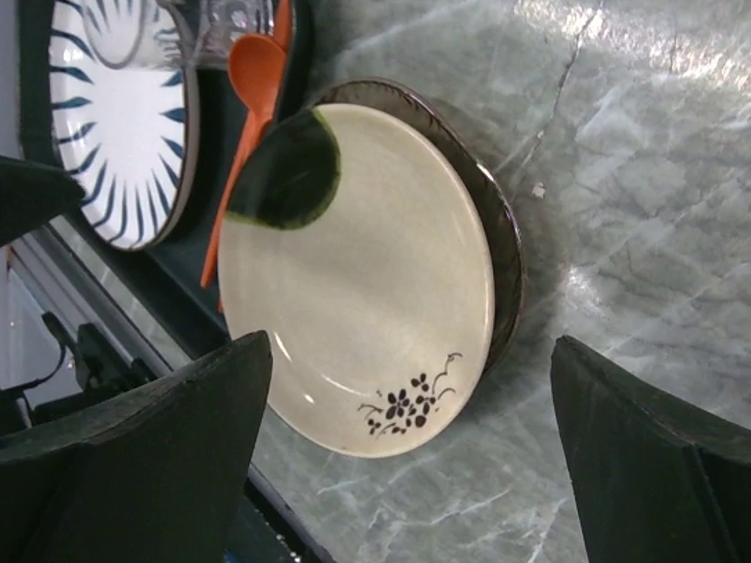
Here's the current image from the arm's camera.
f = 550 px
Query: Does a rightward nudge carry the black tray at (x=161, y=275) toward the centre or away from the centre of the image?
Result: Toward the centre
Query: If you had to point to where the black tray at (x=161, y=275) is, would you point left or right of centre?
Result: Left
